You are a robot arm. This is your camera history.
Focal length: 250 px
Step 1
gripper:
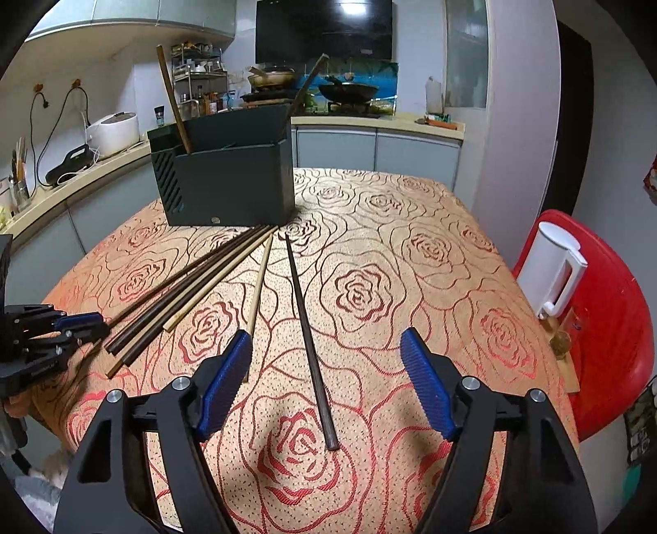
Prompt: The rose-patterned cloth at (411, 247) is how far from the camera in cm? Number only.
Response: 29.8

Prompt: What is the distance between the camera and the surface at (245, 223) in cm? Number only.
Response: 34.0

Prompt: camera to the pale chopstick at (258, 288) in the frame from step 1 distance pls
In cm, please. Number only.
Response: 23.1

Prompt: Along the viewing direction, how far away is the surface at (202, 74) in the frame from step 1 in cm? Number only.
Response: 105.5

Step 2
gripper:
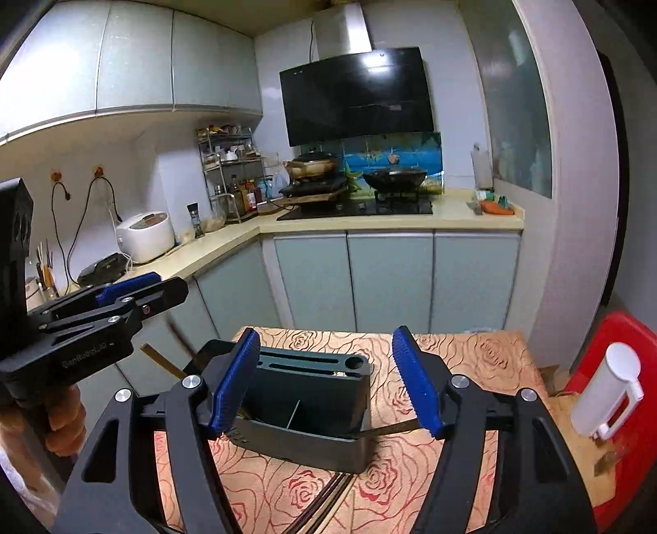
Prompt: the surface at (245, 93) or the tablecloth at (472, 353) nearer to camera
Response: tablecloth at (472, 353)

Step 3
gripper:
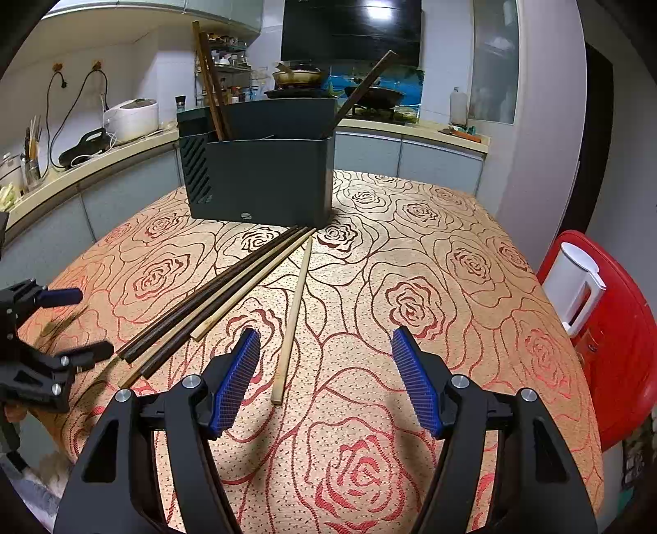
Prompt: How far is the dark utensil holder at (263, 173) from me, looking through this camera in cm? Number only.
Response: 28.3

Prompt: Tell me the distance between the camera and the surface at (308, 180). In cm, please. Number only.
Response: 28.0

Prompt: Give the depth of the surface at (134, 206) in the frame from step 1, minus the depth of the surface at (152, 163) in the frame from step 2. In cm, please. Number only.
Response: -27.8

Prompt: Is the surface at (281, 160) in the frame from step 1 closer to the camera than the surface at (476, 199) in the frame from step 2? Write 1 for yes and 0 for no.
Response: 1

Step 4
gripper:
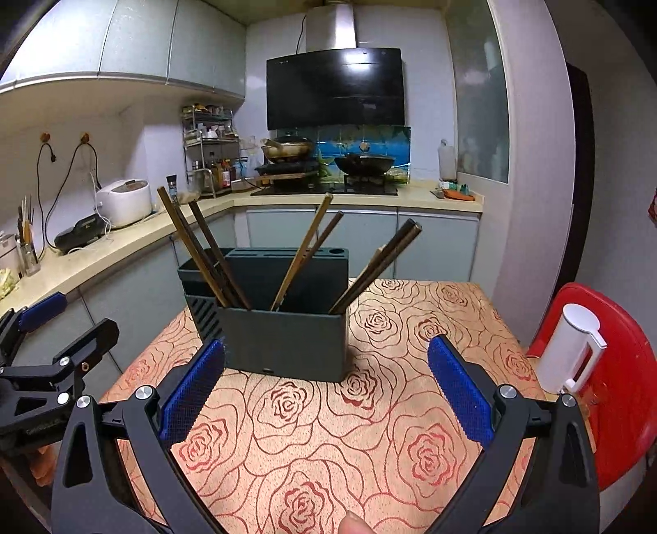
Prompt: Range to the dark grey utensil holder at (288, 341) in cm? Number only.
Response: 29.4

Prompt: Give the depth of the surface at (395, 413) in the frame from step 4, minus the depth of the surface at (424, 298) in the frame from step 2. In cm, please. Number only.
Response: -79.5

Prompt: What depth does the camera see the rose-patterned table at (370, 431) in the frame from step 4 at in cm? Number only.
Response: 24.4

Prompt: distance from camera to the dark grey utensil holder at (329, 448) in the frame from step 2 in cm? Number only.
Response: 21.9

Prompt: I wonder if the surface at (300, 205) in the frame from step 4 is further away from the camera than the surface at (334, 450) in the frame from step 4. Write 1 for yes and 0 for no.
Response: 1

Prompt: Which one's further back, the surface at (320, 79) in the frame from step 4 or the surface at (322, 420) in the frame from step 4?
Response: surface at (320, 79) in the frame from step 4

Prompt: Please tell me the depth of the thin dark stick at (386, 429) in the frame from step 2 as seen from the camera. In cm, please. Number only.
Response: 16.6

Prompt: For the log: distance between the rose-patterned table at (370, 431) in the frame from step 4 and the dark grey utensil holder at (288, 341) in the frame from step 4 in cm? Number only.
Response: 14.7

